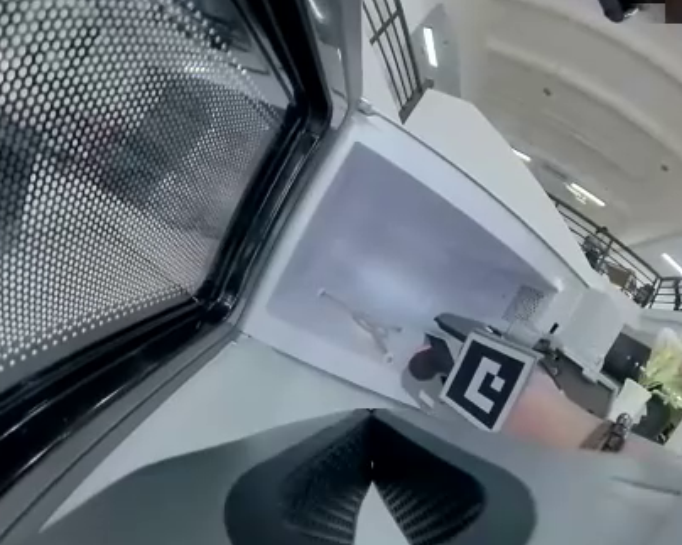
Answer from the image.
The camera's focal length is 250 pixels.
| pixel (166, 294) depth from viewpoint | 5.1 in. |
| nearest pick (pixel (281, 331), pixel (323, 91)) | Pixel (323, 91). |
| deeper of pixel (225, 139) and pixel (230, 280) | Pixel (230, 280). |
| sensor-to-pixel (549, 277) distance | 9.1 in. |
